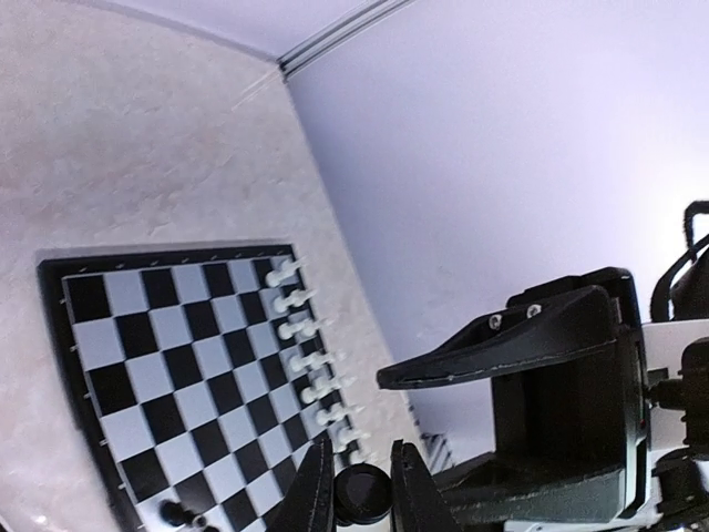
**Question:** Which of the spot at [360, 447] or the spot at [298, 171] is the shorter distance from the camera? Answer in a sentence.
**Answer:** The spot at [360, 447] is closer to the camera.

**Question:** Tell which is farther away: the spot at [81, 170] or the spot at [628, 344]. Answer in a sentence.
**Answer:** I think the spot at [81, 170].

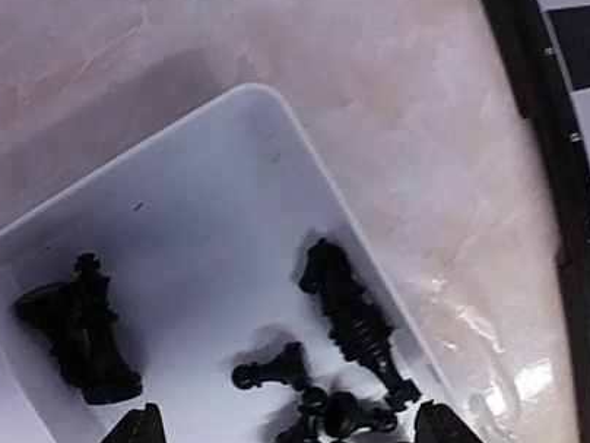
**Question:** Tell which is farther away: the spot at [374, 337] or the spot at [463, 67]. Answer in a sentence.
**Answer:** I think the spot at [463, 67].

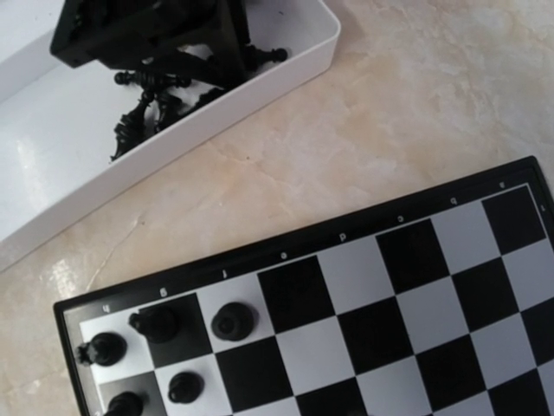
**Question:** Tell which is farther away: the spot at [249, 16] or the spot at [415, 302]. Answer in a sentence.
**Answer:** I think the spot at [249, 16].

